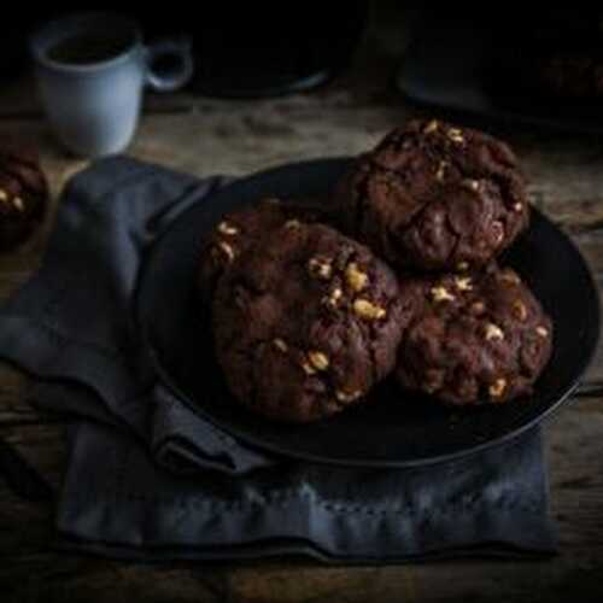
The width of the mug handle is 0.029 meters.
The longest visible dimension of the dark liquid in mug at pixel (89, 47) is 0.046 meters.
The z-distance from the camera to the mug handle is 0.961 meters.
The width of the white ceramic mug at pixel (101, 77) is 0.086 meters.
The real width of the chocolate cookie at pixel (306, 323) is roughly 0.084 meters.
